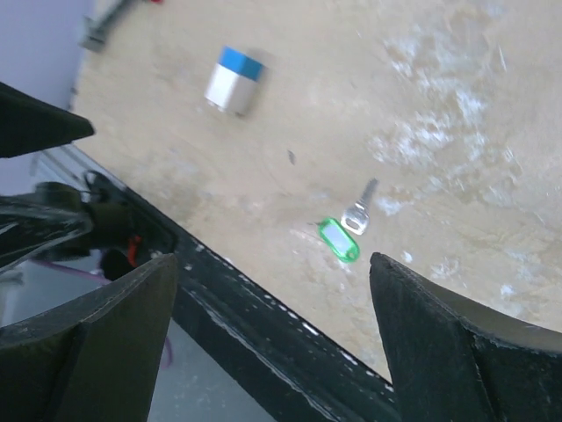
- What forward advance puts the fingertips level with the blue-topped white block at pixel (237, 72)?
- 29.1 cm
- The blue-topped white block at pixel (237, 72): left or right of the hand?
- Left
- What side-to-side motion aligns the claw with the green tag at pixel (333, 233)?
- Right by 5.9 cm
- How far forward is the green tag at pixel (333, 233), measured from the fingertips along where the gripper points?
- 15.7 cm
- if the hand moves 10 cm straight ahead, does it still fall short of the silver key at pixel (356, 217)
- Yes
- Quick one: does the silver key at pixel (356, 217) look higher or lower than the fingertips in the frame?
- Higher
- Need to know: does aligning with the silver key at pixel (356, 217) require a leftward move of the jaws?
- No
